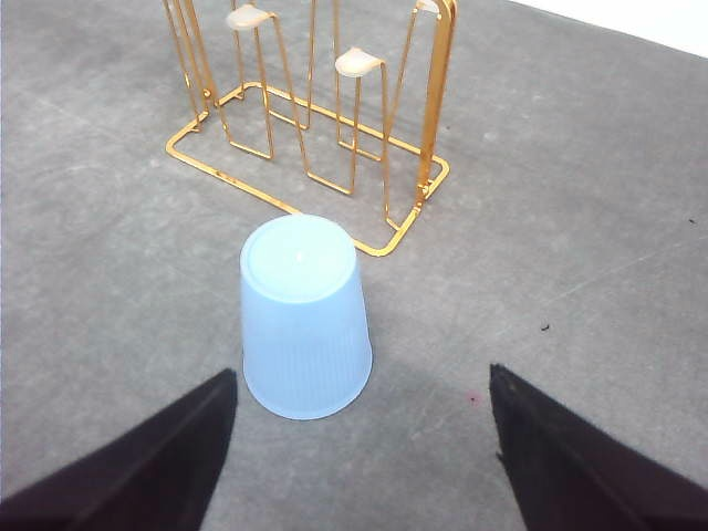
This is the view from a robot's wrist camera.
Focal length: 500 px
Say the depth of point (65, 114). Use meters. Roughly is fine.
Somewhere near 0.47 m.

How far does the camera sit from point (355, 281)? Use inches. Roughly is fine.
Its depth is about 10 in.

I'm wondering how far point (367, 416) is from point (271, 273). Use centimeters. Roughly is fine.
About 12 cm.

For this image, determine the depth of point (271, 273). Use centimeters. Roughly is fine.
23 cm or so.

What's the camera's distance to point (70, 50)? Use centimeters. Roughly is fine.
Looks like 54 cm.

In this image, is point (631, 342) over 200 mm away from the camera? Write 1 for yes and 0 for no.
1

